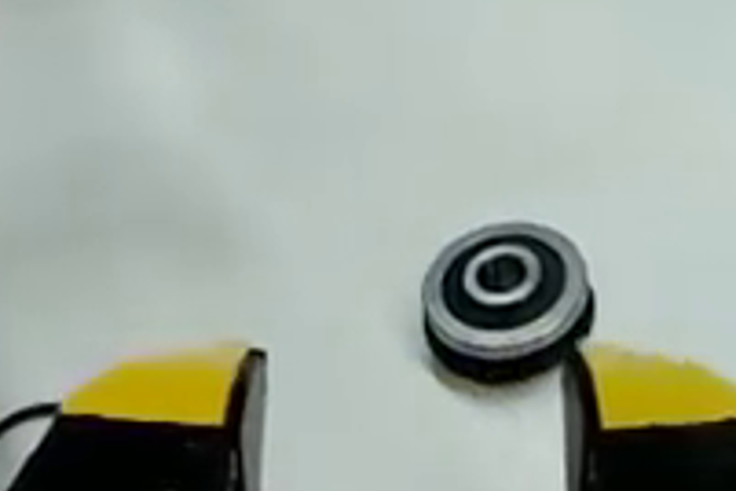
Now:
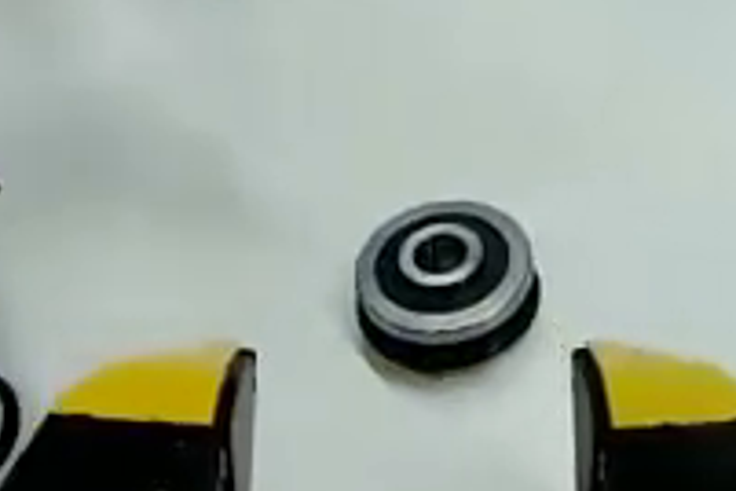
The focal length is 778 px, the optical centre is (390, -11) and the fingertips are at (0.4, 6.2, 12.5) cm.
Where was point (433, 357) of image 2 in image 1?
[495, 371]
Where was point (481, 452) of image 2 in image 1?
[534, 464]
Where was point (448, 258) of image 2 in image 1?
[509, 277]
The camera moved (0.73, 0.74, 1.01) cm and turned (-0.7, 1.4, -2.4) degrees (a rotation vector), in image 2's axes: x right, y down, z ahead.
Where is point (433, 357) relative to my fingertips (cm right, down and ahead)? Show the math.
In image 1: (495, 371)
Lens distortion: too large to triangulate
Depth ≈ 15.8 cm
Right of the camera ≈ 0.9 cm
Down from the camera ≈ 8.1 cm
Offset = (right, down, depth) - fingertips = (0.9, 8.1, 15.8) - (0.4, 6.2, 12.5) = (0.5, 1.9, 3.3) cm
Between the fingers? no
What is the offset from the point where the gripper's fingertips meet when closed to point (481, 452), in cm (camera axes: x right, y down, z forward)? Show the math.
In image 1: (534, 464)
Lens distortion: too large to triangulate
Depth ≈ 14.1 cm
Right of the camera ≈ 1.9 cm
Down from the camera ≈ 9.7 cm
Offset = (right, down, depth) - fingertips = (1.9, 9.7, 14.1) - (0.4, 6.2, 12.5) = (1.5, 3.5, 1.6) cm
Between the fingers? no
